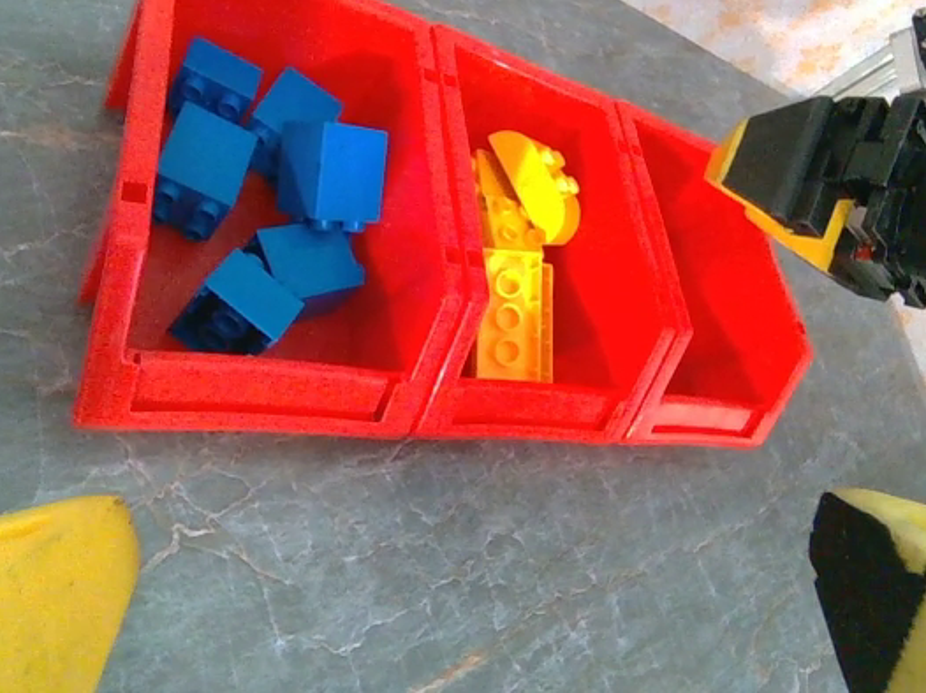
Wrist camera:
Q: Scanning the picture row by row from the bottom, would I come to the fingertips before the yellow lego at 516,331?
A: Yes.
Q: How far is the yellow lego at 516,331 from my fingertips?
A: The yellow lego at 516,331 is located 23.7 cm from the end effector's fingertips.
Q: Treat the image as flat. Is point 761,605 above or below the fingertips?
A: In the image, point 761,605 is below the fingertips.
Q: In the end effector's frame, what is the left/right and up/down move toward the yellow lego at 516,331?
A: Aligning the claw with the yellow lego at 516,331 in gripper coordinates takes 2.3 cm right and 9.7 cm down.
